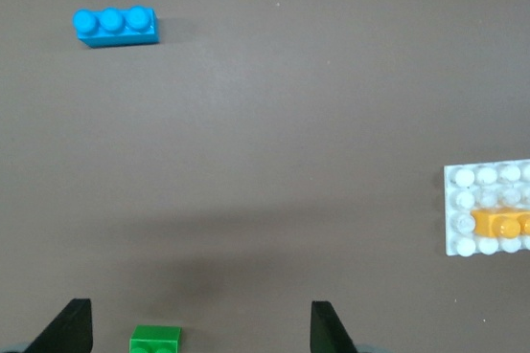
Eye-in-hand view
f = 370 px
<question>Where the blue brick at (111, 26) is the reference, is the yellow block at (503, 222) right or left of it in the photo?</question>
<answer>right</answer>
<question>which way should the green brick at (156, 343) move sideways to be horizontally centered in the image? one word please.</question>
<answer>right</answer>
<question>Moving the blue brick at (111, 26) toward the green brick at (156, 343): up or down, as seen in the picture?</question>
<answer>down</answer>
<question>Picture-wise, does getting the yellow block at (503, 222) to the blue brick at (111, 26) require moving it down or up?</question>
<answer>up</answer>
